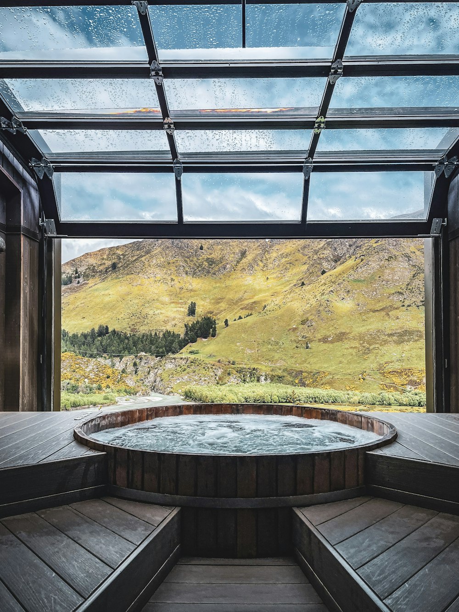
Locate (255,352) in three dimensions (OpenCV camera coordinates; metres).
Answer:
(0.81, 1.45, 12.16)

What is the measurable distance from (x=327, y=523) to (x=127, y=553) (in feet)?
2.60

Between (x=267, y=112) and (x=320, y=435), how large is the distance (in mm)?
2613

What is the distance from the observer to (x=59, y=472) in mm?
1771

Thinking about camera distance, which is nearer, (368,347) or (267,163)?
(267,163)

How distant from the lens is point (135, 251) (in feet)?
46.8

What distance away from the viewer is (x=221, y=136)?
3514 mm

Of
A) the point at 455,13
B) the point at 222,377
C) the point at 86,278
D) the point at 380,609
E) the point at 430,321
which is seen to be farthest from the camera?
the point at 86,278

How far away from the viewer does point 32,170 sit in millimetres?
3773

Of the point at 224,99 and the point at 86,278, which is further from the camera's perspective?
the point at 86,278

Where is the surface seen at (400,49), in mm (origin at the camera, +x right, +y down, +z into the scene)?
(1186, -1776, 2689)

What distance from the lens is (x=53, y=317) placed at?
161 inches

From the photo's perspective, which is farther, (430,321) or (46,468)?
(430,321)

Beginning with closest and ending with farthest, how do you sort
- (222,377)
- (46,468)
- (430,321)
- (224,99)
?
(46,468) → (224,99) → (430,321) → (222,377)

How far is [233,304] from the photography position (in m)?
13.7

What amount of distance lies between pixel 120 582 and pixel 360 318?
1215 centimetres

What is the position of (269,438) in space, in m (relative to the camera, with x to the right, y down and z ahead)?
(0.27, 0.91, 2.67)

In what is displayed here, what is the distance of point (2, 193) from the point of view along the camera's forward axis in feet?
11.6

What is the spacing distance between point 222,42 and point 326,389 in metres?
9.48

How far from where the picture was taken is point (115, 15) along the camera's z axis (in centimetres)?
249

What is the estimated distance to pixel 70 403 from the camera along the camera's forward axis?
291 inches

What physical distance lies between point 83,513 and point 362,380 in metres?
10.7

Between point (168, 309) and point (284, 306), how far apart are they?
13.2ft
